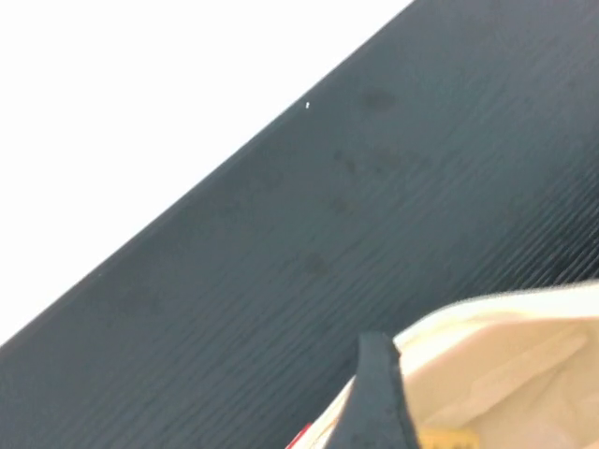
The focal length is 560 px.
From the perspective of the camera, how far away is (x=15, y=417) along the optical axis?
0.322m

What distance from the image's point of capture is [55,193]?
37.8cm

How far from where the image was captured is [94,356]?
1.094 ft

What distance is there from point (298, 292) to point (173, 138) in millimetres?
153

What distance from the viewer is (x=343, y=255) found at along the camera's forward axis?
335 millimetres

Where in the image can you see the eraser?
(448, 437)

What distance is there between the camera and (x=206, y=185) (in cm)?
38.4

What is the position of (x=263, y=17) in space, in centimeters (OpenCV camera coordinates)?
(-2.4, -16.0, 42.2)

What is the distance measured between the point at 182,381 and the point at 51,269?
0.122 metres

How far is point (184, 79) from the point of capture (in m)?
0.408

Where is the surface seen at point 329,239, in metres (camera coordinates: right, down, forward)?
(0.021, 0.005, 0.342)

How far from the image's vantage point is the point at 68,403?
32.2cm

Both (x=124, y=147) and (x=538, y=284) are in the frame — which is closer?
(x=538, y=284)

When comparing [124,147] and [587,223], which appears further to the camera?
[124,147]

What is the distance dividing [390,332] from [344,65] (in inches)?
8.07

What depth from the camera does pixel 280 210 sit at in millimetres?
359

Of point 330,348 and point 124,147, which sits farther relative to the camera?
point 124,147

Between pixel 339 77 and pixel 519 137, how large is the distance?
0.130 m
